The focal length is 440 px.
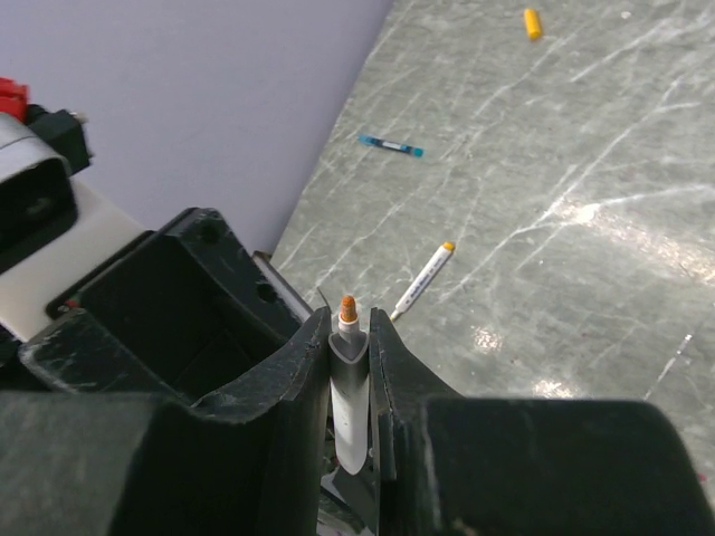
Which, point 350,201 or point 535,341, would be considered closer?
point 535,341

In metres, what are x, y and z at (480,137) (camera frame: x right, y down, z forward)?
(0.122, -0.136, 0.466)

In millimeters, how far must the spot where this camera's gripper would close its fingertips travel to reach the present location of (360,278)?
402

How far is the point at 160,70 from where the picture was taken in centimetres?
51.9

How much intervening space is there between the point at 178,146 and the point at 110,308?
0.472 m

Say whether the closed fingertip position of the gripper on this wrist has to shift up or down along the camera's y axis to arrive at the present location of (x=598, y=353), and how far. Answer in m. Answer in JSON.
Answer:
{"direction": "down", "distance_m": 0.052}

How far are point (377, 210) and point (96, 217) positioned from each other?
1.321ft

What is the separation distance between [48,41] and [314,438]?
0.547m

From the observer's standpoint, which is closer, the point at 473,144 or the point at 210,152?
the point at 473,144

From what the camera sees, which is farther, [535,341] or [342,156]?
[342,156]

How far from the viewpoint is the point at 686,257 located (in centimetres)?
32.3

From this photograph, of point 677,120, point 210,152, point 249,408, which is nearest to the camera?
point 249,408

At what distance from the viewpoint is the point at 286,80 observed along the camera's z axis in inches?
23.96

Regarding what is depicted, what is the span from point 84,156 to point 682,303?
1.232ft

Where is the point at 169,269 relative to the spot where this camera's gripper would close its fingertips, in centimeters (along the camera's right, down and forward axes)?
(-7.2, -1.7, 2.4)

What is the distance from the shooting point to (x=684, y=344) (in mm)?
315

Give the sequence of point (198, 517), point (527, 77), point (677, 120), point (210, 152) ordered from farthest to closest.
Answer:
point (210, 152) > point (527, 77) > point (677, 120) > point (198, 517)

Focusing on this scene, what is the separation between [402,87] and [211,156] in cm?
27.4

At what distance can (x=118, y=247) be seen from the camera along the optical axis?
0.567 ft

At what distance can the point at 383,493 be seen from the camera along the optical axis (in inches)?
2.44

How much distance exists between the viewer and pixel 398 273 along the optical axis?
20.08 inches

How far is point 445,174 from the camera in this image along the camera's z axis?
0.490m

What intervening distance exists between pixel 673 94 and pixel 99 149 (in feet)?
1.938

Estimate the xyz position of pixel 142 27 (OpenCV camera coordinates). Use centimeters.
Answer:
(-25.1, -26.8, 48.9)

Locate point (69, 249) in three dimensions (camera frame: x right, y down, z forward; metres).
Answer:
(-0.111, -0.006, 0.163)

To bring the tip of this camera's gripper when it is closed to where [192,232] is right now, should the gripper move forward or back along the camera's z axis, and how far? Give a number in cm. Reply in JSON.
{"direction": "forward", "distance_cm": 2.2}

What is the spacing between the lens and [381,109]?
1.912 feet
